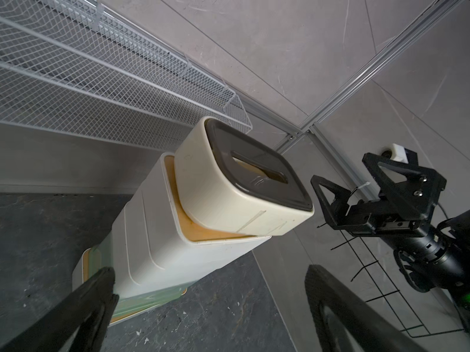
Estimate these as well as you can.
(1) How much left-right adjustment before the fingers are lined up with the lid near (254,157)?
1) left by 56 mm 2) right by 56 mm
Solution: 2) right by 56 mm
(2) How far past the fingertips, in the pointing direction, is the lid near (254,157)?
1) 177 mm 2) 543 mm 3) 310 mm
Solution: 1) 177 mm
